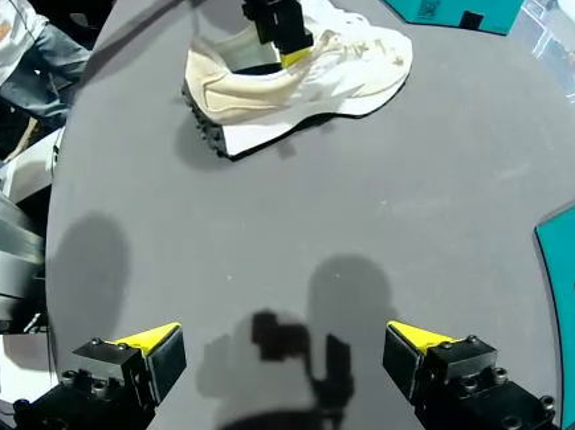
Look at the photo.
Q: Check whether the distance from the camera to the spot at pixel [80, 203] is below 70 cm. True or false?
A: true
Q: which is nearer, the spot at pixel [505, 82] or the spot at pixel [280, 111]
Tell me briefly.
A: The spot at pixel [280, 111], by the look of it.
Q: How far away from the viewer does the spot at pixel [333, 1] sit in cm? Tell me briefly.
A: 41.7 cm or so.
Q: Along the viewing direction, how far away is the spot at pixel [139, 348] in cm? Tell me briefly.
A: About 7.6 cm.
